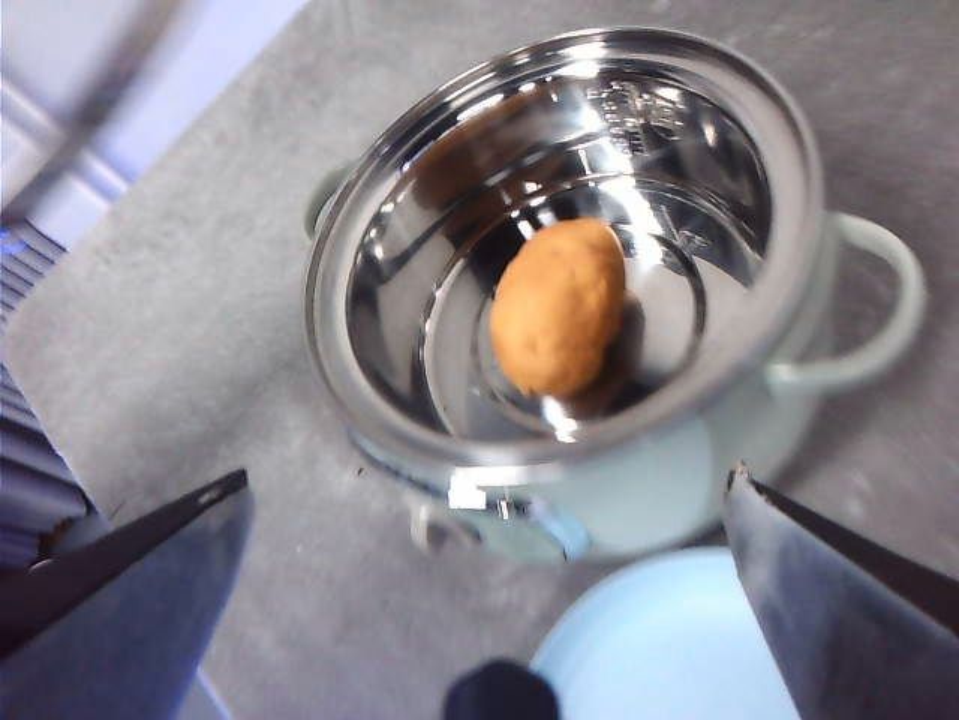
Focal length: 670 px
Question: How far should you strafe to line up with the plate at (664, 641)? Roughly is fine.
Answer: Something like 82 mm right.

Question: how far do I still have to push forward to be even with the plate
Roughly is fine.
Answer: It's 134 mm.

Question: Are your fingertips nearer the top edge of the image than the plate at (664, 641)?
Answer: Yes.

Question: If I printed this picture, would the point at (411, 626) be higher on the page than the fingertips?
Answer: No.

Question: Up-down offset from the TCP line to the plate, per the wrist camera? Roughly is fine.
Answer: 168 mm down relative to the gripper axis.

